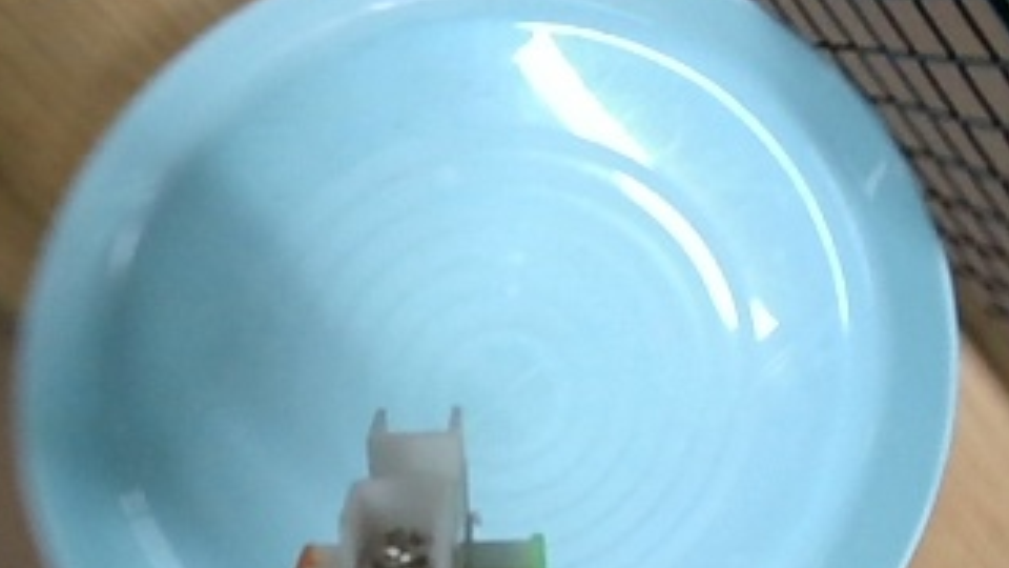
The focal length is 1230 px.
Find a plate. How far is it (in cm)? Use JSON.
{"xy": [540, 187], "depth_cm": 24.6}
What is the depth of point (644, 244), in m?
0.251
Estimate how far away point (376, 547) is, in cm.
13.3
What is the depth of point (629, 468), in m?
0.264
